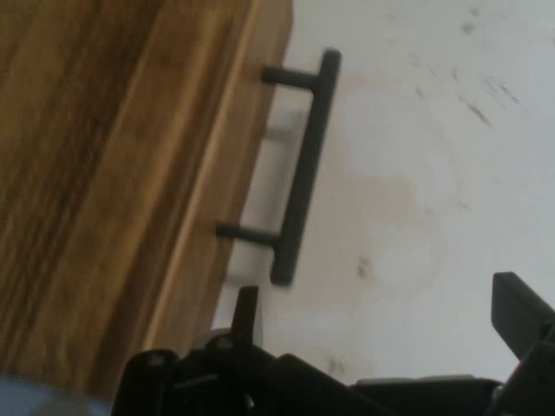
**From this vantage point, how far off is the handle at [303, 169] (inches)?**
Approx. 14.0 in.

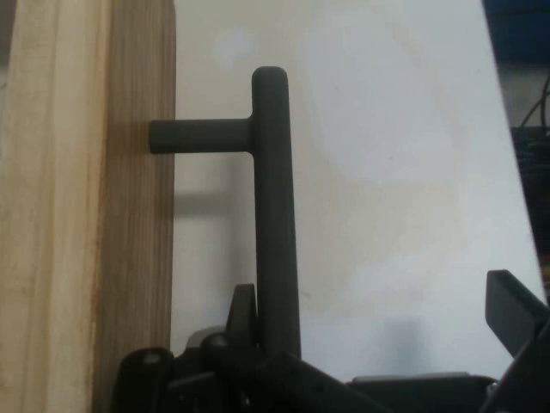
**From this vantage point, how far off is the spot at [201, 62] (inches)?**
Approx. 11.4 in.

